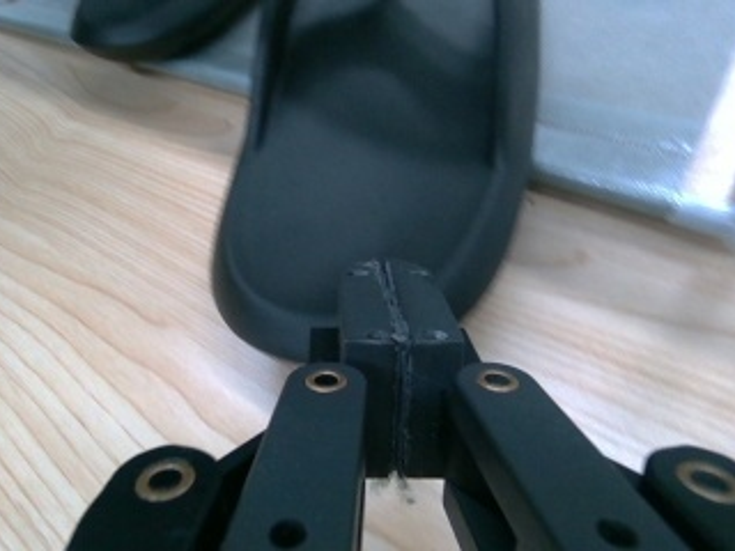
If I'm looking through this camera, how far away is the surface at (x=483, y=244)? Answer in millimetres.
121 millimeters
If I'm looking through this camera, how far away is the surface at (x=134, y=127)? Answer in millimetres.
249 millimeters
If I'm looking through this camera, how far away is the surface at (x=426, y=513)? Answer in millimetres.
132 millimeters
